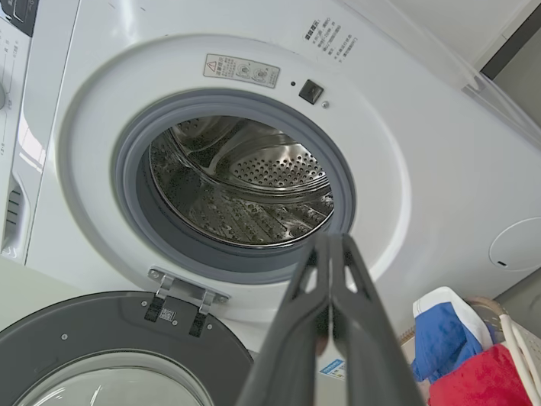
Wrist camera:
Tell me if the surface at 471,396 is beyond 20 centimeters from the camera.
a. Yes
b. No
a. Yes
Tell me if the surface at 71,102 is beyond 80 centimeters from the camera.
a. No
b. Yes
a. No
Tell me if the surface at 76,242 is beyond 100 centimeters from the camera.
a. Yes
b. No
b. No
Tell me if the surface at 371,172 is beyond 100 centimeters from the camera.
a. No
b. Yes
a. No
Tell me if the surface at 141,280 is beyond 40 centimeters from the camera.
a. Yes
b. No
a. Yes
